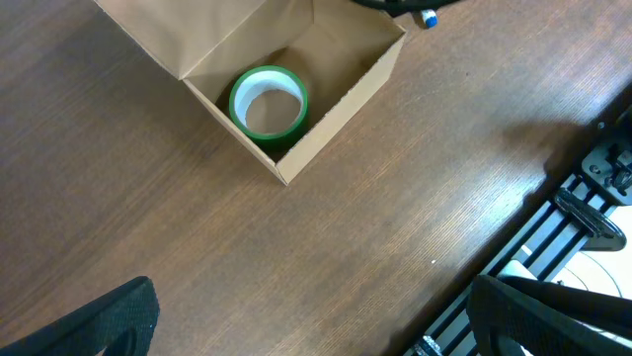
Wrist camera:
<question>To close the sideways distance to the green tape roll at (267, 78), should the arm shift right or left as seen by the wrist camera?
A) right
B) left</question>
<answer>B</answer>
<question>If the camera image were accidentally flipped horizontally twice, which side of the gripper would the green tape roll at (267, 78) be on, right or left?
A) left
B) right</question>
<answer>A</answer>
